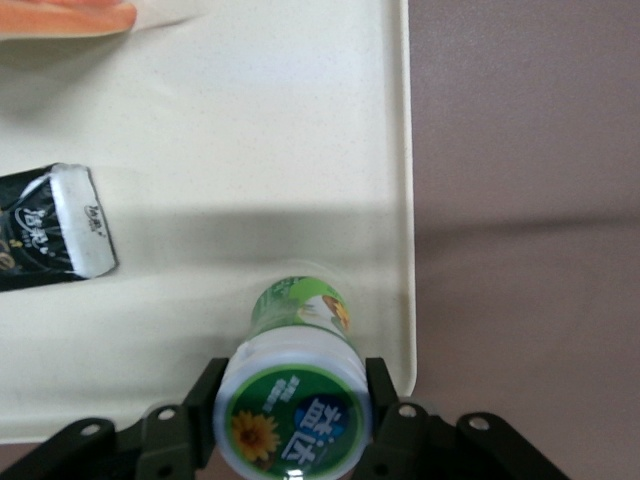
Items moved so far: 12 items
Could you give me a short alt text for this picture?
A black gripper holds a white and green container at the edge of a cream tray.
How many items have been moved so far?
12 items
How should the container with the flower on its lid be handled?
Grip it gently but firmly around its sides so it doesn't slip or get squashed.
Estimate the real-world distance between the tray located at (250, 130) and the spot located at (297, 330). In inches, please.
Approximately 3.9 inches.
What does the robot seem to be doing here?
Picking up or placing a small container
